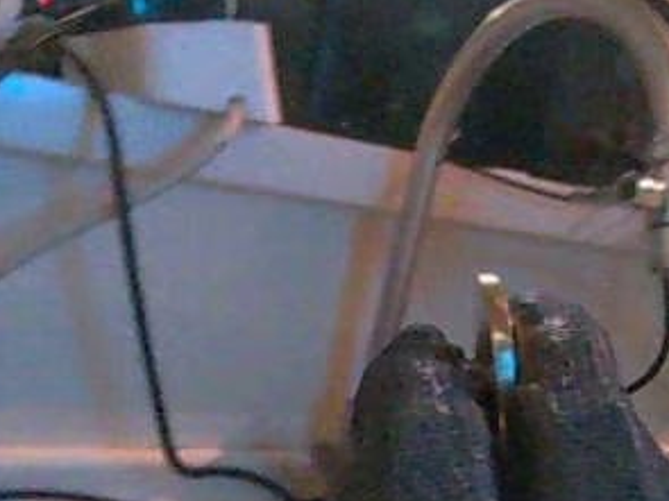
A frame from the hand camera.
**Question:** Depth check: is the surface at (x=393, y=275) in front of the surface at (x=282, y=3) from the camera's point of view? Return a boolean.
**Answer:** true

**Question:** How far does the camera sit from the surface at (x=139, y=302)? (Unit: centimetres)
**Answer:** Looks like 42.0cm.

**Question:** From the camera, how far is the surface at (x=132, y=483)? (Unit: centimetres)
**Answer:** Depth: 51.2cm.

